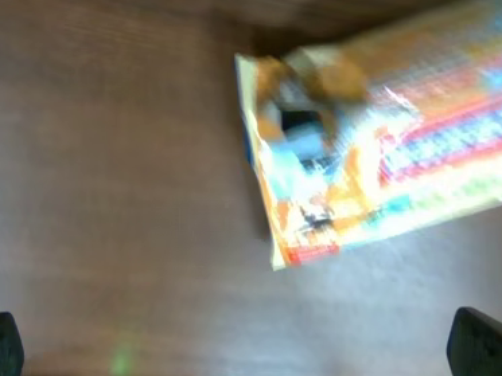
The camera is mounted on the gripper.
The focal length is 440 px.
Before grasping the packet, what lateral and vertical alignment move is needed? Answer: Right 8.4 cm, then up 0.8 cm.
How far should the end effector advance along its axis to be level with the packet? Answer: 12.4 cm.
